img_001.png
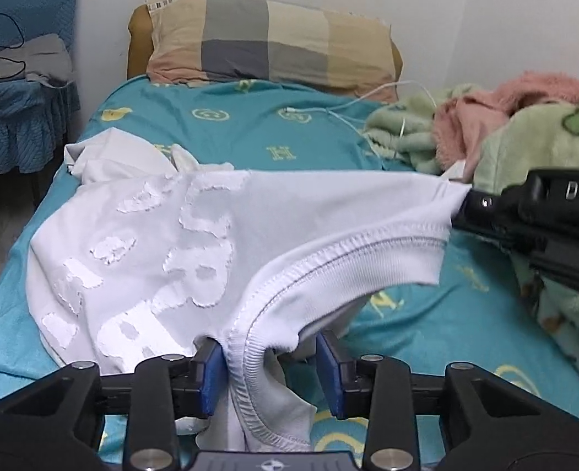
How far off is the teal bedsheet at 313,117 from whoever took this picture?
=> 0.886 m
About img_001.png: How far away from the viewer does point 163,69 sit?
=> 0.936 m
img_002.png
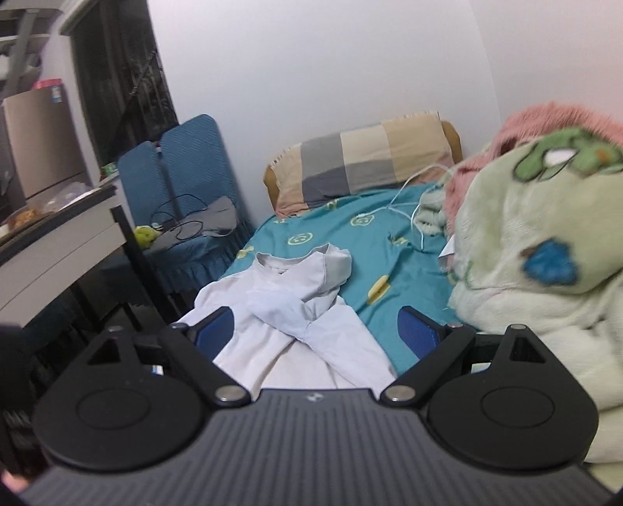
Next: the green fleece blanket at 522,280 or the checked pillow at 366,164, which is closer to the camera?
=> the green fleece blanket
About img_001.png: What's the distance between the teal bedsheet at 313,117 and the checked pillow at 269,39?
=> 0.298 m
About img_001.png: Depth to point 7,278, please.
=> 0.364 m
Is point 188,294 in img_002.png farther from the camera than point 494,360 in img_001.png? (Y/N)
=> Y
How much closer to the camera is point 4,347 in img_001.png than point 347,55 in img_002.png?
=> 0.806 m
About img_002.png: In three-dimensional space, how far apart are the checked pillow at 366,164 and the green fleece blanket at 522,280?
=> 0.852 m
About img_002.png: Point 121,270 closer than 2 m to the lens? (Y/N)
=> Y
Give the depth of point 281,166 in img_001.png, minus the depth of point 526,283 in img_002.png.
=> 0.430 m
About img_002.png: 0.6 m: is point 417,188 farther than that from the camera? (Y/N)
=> Y
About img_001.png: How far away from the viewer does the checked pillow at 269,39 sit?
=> 1.002 m
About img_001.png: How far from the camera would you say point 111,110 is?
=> 0.762 m
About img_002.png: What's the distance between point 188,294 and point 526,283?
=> 1.323 m
